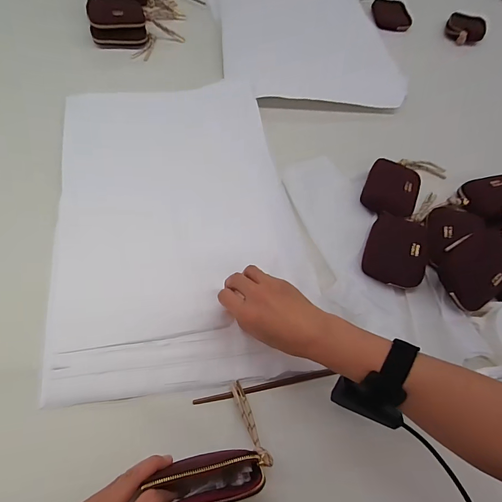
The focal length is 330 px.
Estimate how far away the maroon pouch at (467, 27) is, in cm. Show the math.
Edge pixels: (443, 29), (486, 29)
True size ≈ 11.1 cm
Apparent size = 486 - 443 = 43 px
Depth = focal length × true size / apparent size = 330 × 11.1 / 43 = 85.2 cm
